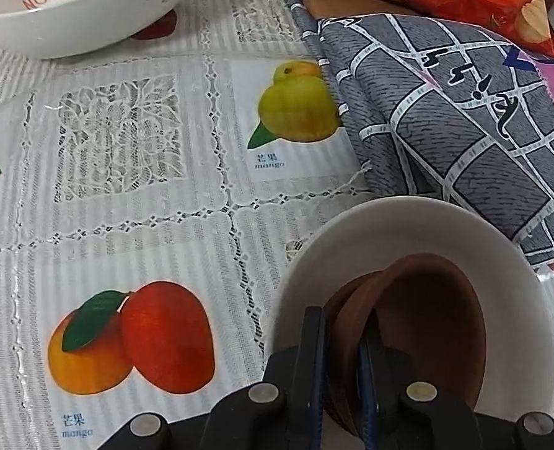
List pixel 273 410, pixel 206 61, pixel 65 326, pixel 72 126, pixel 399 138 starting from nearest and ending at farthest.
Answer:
pixel 273 410 → pixel 65 326 → pixel 399 138 → pixel 72 126 → pixel 206 61

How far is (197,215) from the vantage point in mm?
193

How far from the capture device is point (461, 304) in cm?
12.6

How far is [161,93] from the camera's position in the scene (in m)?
0.224

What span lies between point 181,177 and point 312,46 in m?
0.138

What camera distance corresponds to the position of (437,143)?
0.164 m

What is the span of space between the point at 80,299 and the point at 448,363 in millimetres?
167

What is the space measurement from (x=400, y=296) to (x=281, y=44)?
211 mm

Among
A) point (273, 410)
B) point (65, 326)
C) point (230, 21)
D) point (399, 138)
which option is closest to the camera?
point (273, 410)

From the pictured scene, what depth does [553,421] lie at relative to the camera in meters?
0.056

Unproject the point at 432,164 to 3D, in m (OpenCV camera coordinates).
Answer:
(0.073, -0.029, 0.167)

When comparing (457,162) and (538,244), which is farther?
(538,244)

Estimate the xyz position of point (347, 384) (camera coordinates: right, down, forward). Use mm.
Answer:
(18, 44, 98)

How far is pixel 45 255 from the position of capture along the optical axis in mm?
172

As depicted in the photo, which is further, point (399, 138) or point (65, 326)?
point (399, 138)

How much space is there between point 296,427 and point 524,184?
0.458ft

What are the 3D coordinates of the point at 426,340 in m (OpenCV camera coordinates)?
(0.056, 0.045, 0.134)

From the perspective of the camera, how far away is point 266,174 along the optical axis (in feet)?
0.688

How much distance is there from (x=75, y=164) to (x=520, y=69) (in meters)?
0.310

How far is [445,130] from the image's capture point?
16.2cm

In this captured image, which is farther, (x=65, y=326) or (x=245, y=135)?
(x=245, y=135)

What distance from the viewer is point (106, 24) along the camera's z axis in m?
0.197
